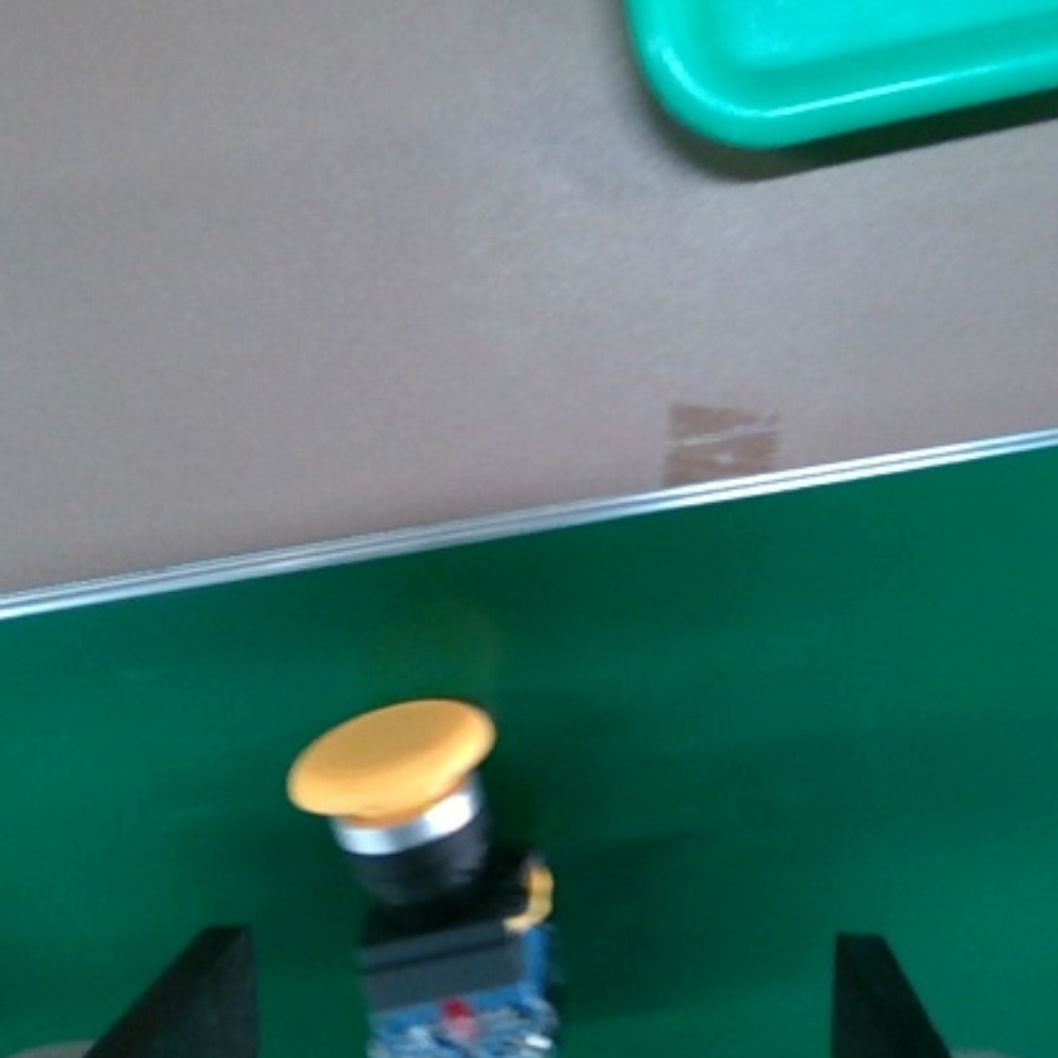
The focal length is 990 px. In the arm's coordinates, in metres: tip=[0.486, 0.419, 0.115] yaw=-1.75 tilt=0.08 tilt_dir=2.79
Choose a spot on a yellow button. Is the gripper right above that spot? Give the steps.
Yellow button: at (427, 888)
Going straight down, the gripper lands at: (568, 832)
Offset right in the picture ≈ -0.025 m
Offset up in the picture ≈ 0.003 m
Picture right, in the arm's axes = (cos(yaw), sin(yaw)) = (cos(-1.75), sin(-1.75)) = (-0.178, -0.984)
Picture up, in the arm's axes = (-sin(yaw), cos(yaw)) = (0.984, -0.178)
Move = offset right · picture right + offset up · picture up = -0.025 · (-0.178, -0.984) + 0.003 · (0.984, -0.178) = (0.007, 0.024) m
Goal = tip + move = (0.486, 0.419) + (0.007, 0.024) = (0.493, 0.443) m
Distance to move = √(0.007² + 0.024²) = 0.025 m
Lined up (within 0.02 m)? 0.025 ≥ 0.02, so no
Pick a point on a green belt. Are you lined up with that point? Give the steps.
Green belt: at (1021, 753)
Going straight down, the gripper lands at: (568, 832)
Offset right in the picture ≈ 0.097 m
Offset up in the picture ≈ 0.018 m
Picture right, in the arm's axes = (cos(yaw), sin(yaw)) = (cos(-1.75), sin(-1.75)) = (-0.178, -0.984)
Picture up, in the arm's axes = (-sin(yaw), cos(yaw)) = (0.984, -0.178)
Move = offset right · picture right + offset up · picture up = 0.097 · (-0.178, -0.984) + 0.018 · (0.984, -0.178) = (0.000, -0.099) m
Goal = tip + move = (0.486, 0.419) + (0.000, -0.099) = (0.486, 0.320) m
Distance to move = √(0.000² + (-0.099)²) = 0.099 m
Lined up (within 0.02 m)? 0.099 ≥ 0.02, so no
